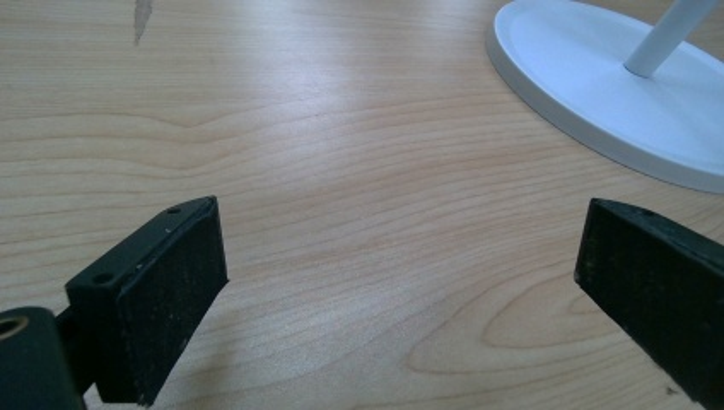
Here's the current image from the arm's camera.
**which of point <516, 147> and point <449, 53> does the camera see from farther away**
point <449, 53>

**How far apart, point to point, are point <617, 118> and point <75, 146>, in mm?**
262

**Point <677, 77> further away than point <509, 356>? Return a boolean.**
true

**How far into the scene is point <75, 146>, counting from the camera, in mm?**
139

**Next, the distance between point <40, 35> and point <516, 147>. Measure in mm.**
239

